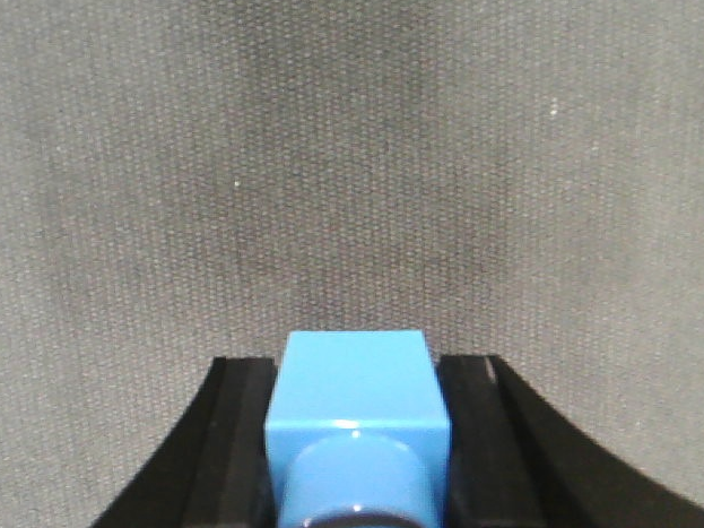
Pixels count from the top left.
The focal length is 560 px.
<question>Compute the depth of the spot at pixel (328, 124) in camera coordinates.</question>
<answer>approximately 0.159 m</answer>
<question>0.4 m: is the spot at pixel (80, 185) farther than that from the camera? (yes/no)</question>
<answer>no</answer>
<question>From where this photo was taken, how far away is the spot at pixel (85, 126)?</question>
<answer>approximately 0.160 m</answer>
